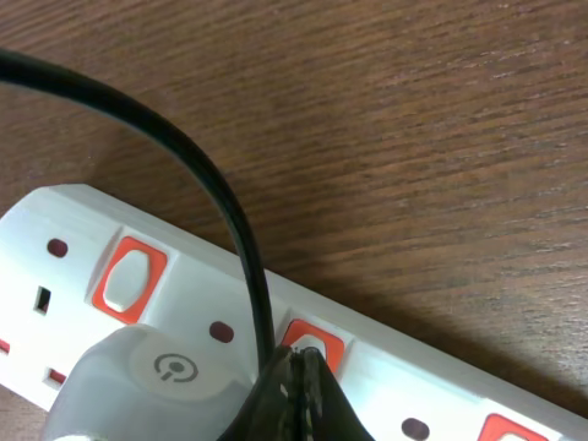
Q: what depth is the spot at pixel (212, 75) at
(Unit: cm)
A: 12.3 cm
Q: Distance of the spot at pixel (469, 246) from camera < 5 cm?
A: no
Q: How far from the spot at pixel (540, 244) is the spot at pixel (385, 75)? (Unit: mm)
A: 63 mm
